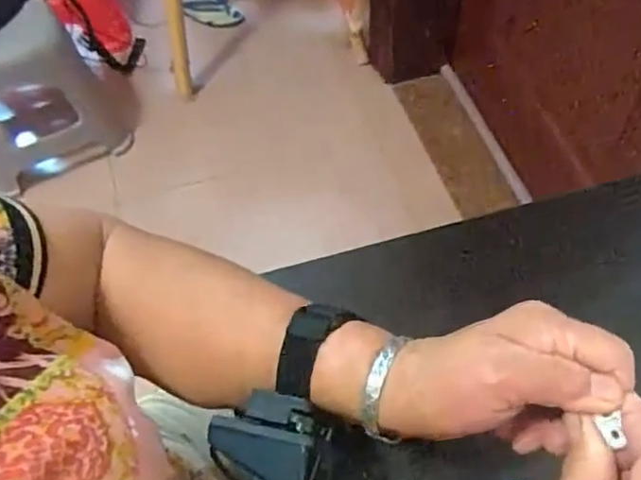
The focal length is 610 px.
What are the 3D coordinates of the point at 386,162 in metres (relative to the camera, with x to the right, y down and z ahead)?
(0.208, -0.225, 1.806)

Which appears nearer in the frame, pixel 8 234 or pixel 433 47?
pixel 8 234

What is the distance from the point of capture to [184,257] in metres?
0.364

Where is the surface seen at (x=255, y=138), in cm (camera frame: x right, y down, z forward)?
(-17.4, -29.5, 188.3)

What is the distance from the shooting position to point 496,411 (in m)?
0.254

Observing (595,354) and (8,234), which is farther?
(8,234)

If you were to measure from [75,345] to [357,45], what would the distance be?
149.4 centimetres

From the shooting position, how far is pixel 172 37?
67.52 inches

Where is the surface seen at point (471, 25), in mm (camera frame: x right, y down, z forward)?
(384, -527, 1507)

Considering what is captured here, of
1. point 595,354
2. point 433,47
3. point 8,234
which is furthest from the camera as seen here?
point 433,47

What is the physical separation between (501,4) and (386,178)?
1.926ft

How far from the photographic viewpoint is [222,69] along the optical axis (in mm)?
1875

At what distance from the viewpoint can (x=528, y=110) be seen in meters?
1.618

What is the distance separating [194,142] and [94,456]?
1.705 metres

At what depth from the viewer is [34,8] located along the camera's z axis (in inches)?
53.00

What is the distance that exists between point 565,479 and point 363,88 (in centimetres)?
158.8

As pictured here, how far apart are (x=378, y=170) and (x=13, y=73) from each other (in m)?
0.917

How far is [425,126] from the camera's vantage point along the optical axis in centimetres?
172.6

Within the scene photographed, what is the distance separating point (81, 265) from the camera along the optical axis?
0.350 meters

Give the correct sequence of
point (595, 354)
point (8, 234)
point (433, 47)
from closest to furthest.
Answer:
point (595, 354) → point (8, 234) → point (433, 47)

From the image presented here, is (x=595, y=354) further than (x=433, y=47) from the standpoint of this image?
No

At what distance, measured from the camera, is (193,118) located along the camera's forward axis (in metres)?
1.888

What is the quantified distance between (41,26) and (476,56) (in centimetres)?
98.5
